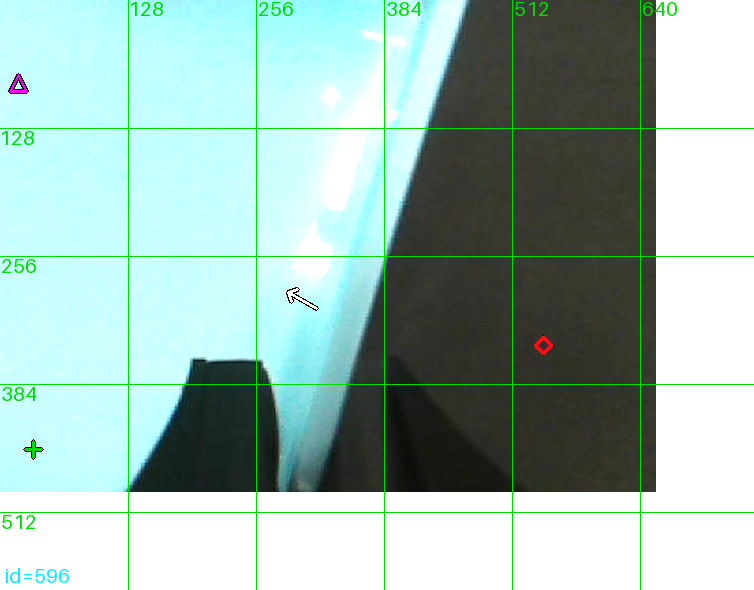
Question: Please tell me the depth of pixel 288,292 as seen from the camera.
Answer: 8.3 inches

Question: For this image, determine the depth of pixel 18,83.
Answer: 7.9 inches

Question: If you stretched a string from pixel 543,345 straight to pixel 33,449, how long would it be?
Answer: 10.8 inches

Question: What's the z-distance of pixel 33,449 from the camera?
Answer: 7.8 inches

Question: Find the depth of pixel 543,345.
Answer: 15.1 inches

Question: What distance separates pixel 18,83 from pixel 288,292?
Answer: 4.1 inches

